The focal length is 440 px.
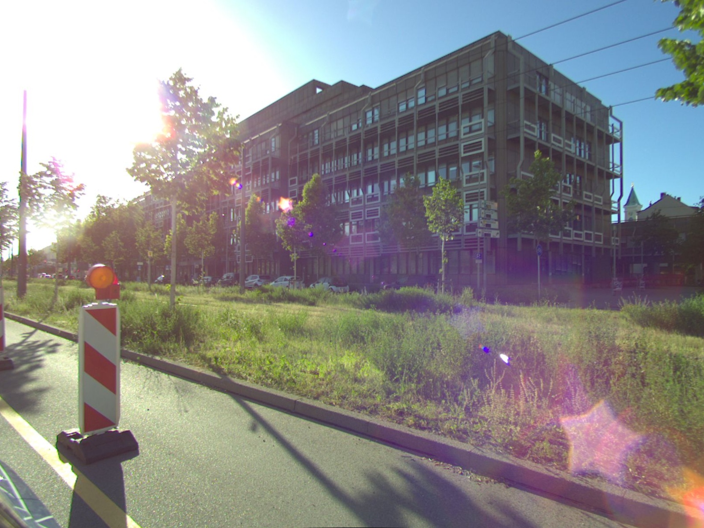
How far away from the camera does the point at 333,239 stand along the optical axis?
40948mm

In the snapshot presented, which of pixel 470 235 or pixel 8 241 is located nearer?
pixel 8 241

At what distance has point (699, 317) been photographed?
35.4 feet

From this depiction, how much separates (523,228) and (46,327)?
24370mm

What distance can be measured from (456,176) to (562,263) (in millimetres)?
13787

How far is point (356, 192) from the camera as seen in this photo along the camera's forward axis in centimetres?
4955

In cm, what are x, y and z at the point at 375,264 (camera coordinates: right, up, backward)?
(251, -3, -4710)

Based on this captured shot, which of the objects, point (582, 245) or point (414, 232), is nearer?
point (414, 232)

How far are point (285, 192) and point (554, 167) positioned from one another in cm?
3827

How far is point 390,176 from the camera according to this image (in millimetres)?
45577

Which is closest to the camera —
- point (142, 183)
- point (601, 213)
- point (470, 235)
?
point (142, 183)

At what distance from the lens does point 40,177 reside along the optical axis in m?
15.8

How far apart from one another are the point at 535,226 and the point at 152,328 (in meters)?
23.4

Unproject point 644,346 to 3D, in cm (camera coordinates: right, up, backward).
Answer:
(404, -110, -601)

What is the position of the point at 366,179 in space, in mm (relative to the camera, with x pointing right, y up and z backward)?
(1680, 9038, -48128)

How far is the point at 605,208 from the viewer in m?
46.9

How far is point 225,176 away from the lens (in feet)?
32.5

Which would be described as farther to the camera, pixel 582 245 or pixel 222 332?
pixel 582 245

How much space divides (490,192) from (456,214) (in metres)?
19.8

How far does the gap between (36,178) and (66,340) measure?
29.8 ft

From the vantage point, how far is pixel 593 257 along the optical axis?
147 ft

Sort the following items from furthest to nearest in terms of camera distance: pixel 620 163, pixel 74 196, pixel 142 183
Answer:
pixel 620 163 → pixel 74 196 → pixel 142 183

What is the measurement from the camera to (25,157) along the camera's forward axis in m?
20.8
